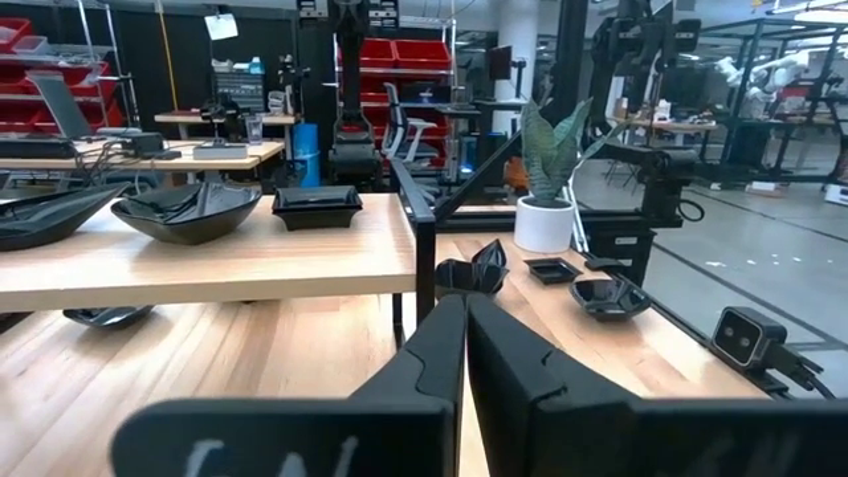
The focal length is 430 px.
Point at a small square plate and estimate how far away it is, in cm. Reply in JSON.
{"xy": [554, 272], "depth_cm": 61.0}
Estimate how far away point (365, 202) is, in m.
0.384
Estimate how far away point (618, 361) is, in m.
0.425
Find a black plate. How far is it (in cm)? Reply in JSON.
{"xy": [190, 213], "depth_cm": 27.0}
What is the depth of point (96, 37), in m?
4.025
